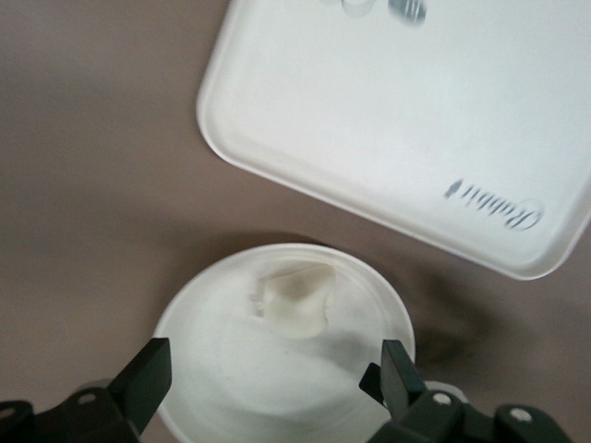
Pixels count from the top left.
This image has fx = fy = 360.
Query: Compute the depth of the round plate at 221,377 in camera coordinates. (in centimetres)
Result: 28.5
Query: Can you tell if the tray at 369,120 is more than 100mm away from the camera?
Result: yes
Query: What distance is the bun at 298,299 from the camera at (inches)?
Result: 10.4
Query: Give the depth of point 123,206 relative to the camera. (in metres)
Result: 0.247
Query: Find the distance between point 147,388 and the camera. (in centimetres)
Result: 12.9
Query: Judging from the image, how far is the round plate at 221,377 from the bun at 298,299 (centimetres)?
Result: 9.4
